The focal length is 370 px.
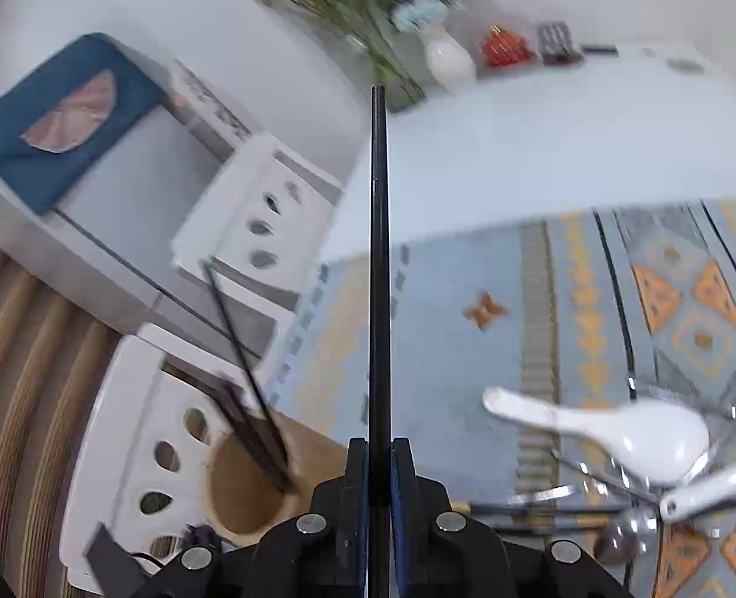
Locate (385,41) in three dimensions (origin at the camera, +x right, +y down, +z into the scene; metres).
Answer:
(0.037, -0.579, 0.672)

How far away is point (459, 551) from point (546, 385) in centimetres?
22.3

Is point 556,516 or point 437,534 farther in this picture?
point 556,516

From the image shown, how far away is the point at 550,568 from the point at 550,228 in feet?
1.200

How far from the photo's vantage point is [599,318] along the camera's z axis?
264 millimetres

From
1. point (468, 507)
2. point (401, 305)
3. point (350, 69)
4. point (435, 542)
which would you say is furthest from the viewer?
point (350, 69)

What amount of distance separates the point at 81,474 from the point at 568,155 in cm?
73.2

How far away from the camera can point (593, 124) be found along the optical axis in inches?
16.64

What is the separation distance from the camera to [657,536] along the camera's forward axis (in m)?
0.143

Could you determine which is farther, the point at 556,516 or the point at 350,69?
the point at 350,69

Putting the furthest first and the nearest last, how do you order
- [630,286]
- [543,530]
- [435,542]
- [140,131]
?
[140,131], [630,286], [543,530], [435,542]

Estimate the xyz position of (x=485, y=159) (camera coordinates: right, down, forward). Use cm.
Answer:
(16.8, -20.8, 49.4)

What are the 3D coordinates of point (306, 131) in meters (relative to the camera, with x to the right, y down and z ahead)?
(-0.143, -0.398, 0.799)

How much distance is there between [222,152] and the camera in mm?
1066

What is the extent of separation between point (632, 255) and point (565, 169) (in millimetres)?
168

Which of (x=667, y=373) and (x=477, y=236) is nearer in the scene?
(x=667, y=373)

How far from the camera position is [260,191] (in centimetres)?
65.4

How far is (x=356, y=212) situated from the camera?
0.584 metres

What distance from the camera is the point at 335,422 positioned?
0.344m

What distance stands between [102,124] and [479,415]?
1121mm

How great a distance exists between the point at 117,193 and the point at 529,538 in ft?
3.618

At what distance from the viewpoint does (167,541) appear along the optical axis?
35.4 cm

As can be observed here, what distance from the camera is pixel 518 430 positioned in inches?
9.72
